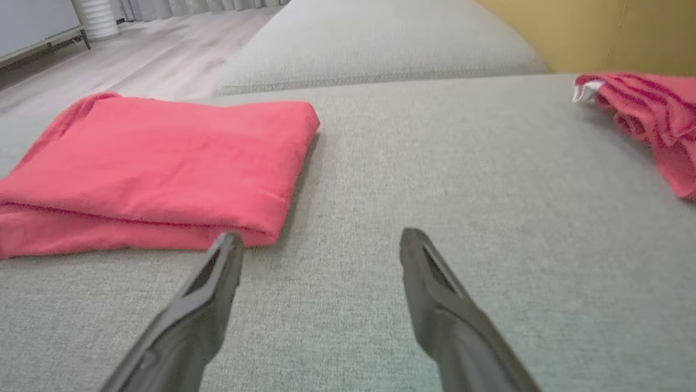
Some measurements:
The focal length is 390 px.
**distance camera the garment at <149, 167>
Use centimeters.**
About 22.6 centimeters.

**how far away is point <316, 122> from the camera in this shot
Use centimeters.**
About 30.4 centimeters.

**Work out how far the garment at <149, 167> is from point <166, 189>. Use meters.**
About 0.022 meters.

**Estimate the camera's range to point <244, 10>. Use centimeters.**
About 338.8 centimeters.

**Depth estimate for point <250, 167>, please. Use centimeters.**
About 22.5 centimeters.

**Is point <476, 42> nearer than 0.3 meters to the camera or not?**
No.

